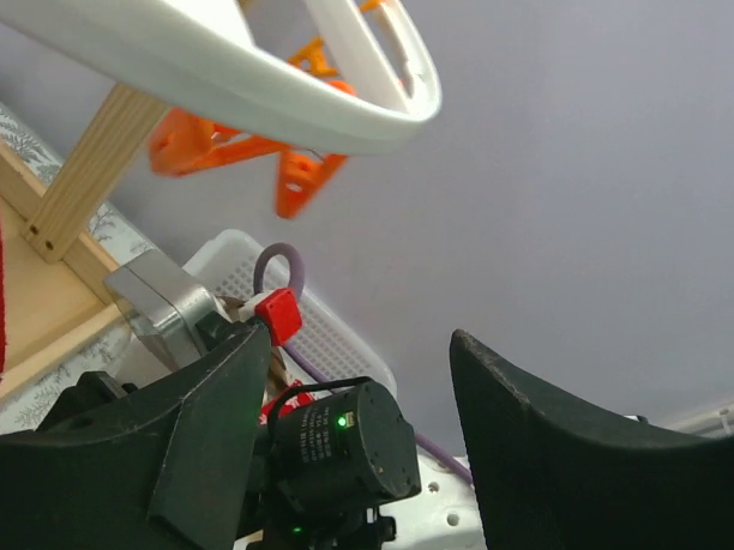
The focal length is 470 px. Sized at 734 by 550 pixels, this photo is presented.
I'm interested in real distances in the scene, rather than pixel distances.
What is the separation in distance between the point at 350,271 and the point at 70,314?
34.0 centimetres

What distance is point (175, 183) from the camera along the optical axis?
63.7cm

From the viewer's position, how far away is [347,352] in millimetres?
710

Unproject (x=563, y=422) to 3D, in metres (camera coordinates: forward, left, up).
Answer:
(0.074, -0.031, -0.023)

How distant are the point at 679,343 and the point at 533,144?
13.39 inches

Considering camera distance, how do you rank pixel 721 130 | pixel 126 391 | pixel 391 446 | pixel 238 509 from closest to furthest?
pixel 238 509 → pixel 126 391 → pixel 391 446 → pixel 721 130

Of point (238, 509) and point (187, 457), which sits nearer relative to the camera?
point (187, 457)

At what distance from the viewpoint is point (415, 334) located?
68.8cm

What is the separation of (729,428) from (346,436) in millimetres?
669

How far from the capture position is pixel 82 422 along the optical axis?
0.244ft

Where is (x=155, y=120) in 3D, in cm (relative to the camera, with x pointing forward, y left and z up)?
(40.6, 18.4, 13.5)

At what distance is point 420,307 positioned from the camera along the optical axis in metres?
0.661

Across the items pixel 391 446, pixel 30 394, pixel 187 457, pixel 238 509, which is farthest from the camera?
pixel 30 394

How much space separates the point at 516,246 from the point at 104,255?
0.484m

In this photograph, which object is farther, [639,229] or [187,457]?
[639,229]

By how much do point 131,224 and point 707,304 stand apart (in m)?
0.766

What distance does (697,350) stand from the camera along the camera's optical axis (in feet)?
2.022

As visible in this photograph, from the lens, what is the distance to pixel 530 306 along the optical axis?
626mm

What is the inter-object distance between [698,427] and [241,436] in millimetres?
762

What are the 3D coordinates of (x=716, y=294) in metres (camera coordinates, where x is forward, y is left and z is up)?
(0.570, -0.425, -0.023)

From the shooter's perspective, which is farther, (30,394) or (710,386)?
(710,386)

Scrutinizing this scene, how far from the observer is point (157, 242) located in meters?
0.685

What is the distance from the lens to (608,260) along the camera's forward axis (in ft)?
1.876
